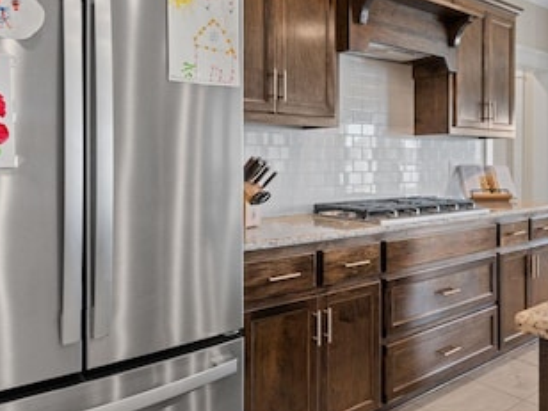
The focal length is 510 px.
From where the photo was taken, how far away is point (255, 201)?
2.17 metres

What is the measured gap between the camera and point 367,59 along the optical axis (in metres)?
2.99

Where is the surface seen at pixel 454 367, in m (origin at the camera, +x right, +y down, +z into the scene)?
(0.98, 0.86, 2.67)

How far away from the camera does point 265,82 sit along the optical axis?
227 centimetres

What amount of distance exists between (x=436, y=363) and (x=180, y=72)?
1.98m

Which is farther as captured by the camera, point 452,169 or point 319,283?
point 452,169

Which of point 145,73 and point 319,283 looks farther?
point 319,283

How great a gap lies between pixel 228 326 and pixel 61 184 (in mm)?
634

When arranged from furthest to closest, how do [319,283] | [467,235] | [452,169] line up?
[452,169]
[467,235]
[319,283]

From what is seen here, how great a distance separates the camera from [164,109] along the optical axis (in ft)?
4.67

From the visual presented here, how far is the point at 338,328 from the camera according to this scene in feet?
7.15

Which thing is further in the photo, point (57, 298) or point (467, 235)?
point (467, 235)

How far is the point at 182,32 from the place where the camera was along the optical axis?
144 cm

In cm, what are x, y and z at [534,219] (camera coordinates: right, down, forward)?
(170, 9, 310)

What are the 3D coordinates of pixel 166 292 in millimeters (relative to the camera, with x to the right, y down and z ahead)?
(-279, 230, 1467)

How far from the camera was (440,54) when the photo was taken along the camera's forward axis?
9.38 ft

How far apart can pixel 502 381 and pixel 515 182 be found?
6.36 ft

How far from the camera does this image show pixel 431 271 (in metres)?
2.50

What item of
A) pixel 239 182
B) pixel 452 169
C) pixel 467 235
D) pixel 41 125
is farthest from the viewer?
pixel 452 169

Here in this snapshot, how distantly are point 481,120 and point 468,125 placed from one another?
0.14 metres

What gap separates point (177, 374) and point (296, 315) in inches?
25.6

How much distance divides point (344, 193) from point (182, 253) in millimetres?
1606

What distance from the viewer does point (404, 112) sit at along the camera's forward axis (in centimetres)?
320
